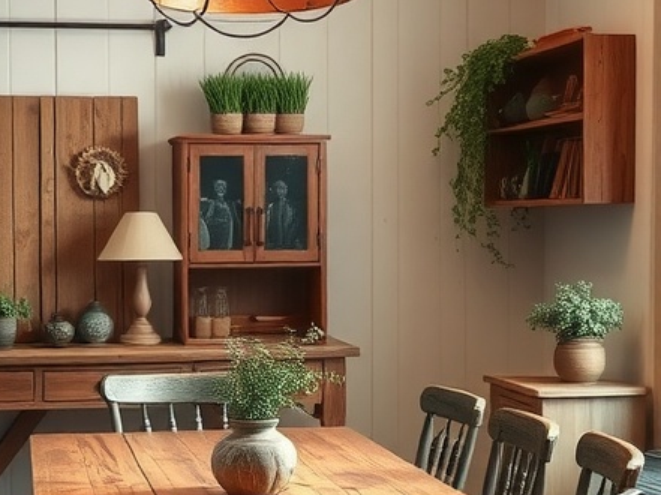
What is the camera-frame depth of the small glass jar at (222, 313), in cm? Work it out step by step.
Edges: (221, 287), (221, 339)
Real size parallel to the image plane ≈ 20.4 cm
Apparent size = 339 − 287 = 52 px
Focal length ≈ 1490 px
Distance from the camera = focal length × real size ÷ apparent size = 1490 × 20.4 ÷ 52 = 584.5 cm
